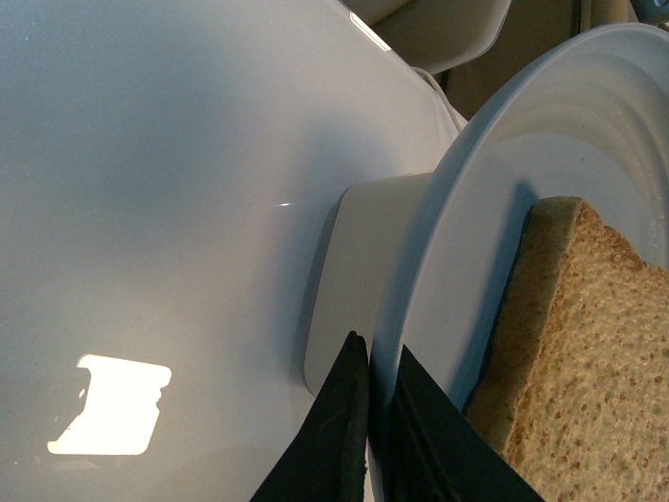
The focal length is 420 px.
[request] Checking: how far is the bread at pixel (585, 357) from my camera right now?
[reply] 13.3 centimeters
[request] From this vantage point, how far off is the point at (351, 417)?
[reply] 7.2 centimeters
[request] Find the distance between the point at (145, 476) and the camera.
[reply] 33.1 centimeters
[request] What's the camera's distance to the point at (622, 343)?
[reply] 14.5 centimeters
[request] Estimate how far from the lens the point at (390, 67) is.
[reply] 53.3 centimeters
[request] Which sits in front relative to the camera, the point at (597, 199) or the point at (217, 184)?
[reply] the point at (597, 199)
